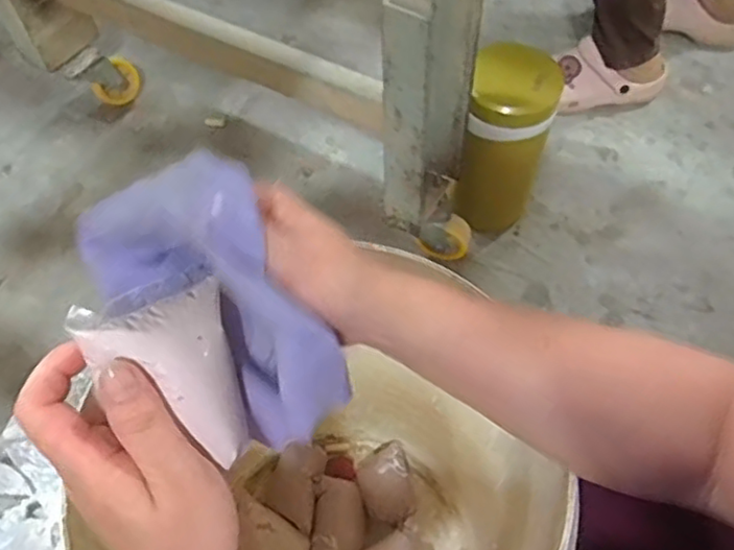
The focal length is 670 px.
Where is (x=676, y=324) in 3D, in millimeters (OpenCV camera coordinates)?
(402, 64, 865)

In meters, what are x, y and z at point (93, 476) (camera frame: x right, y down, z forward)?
(-0.111, 0.082, 0.272)

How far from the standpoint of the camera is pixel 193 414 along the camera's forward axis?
0.293 metres

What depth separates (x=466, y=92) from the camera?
73.6 centimetres

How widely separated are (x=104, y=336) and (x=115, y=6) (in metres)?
0.722

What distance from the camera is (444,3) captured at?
64.9 cm

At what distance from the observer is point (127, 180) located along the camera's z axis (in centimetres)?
100.2

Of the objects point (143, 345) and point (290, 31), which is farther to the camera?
point (290, 31)

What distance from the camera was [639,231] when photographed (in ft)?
3.056

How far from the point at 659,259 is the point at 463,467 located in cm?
45.0

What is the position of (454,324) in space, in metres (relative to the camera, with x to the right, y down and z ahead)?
(0.045, 0.025, 0.339)

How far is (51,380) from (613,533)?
35.3 centimetres

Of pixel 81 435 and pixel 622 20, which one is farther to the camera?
pixel 622 20

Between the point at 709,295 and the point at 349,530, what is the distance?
21.78 inches

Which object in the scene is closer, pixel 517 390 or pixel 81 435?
pixel 81 435

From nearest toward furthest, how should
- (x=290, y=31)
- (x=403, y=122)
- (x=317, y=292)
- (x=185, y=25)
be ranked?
(x=317, y=292)
(x=403, y=122)
(x=185, y=25)
(x=290, y=31)

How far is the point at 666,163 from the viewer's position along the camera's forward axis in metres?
1.000

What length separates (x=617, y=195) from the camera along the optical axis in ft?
3.178

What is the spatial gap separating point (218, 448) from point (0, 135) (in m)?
0.952

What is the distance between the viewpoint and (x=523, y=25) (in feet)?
3.880

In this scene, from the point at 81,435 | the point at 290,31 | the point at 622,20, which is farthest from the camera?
the point at 290,31

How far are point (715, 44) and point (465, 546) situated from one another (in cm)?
97.0

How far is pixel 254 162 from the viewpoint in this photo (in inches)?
39.66
